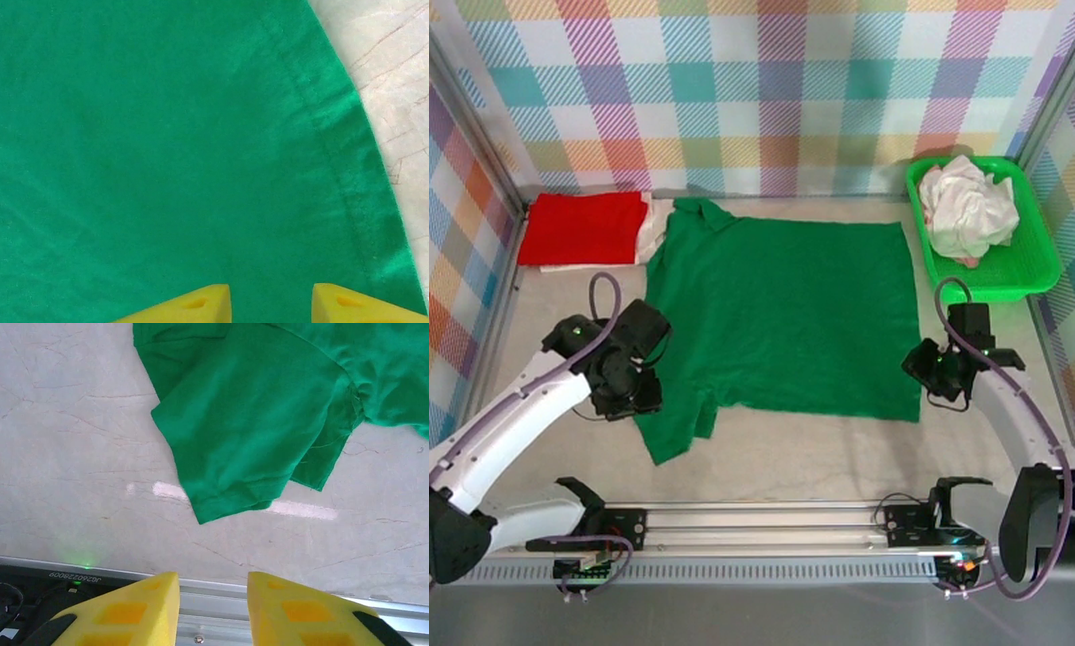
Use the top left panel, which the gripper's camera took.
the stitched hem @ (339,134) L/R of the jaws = Right
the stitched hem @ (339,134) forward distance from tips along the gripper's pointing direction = 6.5 cm
